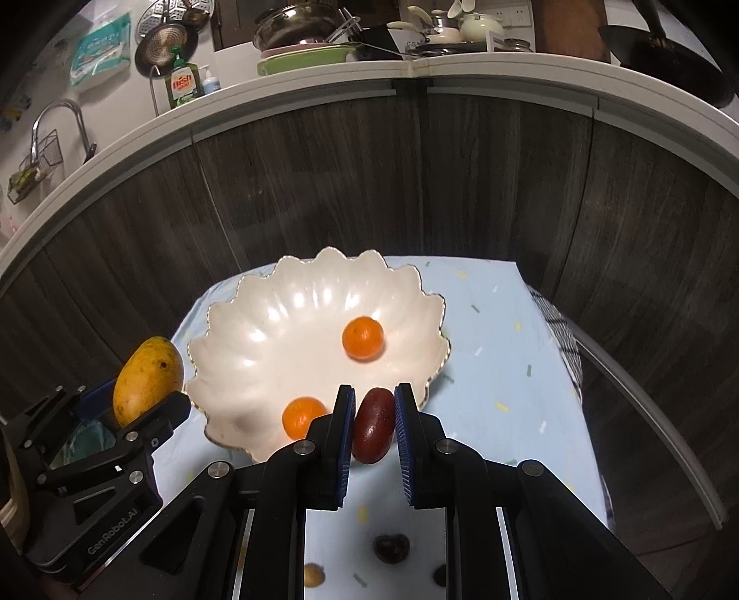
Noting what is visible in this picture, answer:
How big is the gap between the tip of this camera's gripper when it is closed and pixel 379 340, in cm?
17.2

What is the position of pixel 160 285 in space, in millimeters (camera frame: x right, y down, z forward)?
(-430, -65, 453)

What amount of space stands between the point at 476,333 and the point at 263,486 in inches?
12.40

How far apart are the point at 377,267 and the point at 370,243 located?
0.31 metres

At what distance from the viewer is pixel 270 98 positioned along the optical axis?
350mm

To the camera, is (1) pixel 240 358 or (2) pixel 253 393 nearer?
(2) pixel 253 393

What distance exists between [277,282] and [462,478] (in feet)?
1.17

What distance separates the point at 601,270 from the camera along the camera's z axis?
292mm

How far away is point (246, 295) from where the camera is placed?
0.35m

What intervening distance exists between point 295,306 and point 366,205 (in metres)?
0.32

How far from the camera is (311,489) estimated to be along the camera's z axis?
6.2 cm

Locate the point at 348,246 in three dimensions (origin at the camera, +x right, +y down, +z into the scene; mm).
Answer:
(-58, -160, 623)

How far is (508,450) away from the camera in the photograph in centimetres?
22.5

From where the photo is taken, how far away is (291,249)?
561mm

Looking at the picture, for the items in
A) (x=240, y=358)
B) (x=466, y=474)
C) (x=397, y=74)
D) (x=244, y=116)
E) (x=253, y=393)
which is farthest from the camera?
(x=397, y=74)

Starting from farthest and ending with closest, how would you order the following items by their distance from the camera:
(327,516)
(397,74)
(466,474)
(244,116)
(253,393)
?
(397,74)
(244,116)
(253,393)
(327,516)
(466,474)

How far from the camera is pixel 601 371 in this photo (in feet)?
1.11

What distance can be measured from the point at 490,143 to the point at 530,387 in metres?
0.37

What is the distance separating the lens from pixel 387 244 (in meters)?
0.67

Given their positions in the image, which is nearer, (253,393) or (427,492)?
(427,492)

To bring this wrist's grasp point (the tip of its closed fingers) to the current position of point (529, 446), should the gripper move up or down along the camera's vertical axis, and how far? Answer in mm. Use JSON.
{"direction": "down", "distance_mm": 86}

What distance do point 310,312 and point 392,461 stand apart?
8.69 inches

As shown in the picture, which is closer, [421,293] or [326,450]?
[326,450]

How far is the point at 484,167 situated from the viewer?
0.41 meters

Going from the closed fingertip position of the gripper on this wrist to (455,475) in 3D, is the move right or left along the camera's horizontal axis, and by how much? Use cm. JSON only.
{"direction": "right", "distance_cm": 1.9}

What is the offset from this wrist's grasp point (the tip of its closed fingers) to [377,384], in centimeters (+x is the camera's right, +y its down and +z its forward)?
(0.2, 3.3, 16.3)

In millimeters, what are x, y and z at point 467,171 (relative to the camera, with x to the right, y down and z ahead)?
(171, -269, 452)
